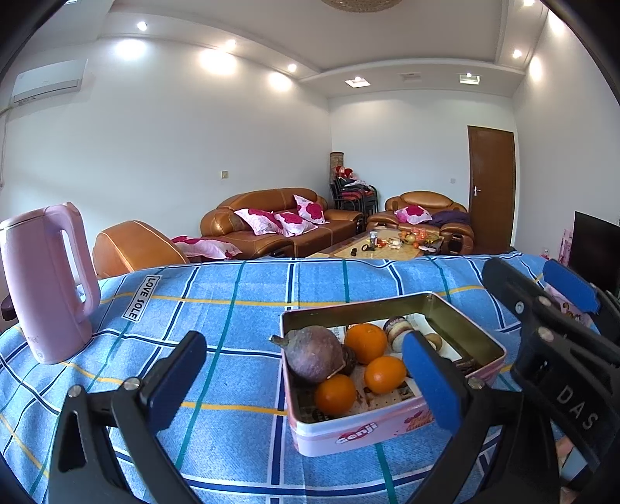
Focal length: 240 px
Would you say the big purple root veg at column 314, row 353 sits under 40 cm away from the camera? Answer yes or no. Yes
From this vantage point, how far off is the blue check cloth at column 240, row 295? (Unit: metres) 0.322 m
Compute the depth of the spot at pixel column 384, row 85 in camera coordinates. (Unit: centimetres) 311.2 cm
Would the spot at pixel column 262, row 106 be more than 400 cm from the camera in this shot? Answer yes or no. No
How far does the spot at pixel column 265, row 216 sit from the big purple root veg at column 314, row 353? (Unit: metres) 2.192 m
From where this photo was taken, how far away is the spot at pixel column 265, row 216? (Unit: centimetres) 226.4 cm
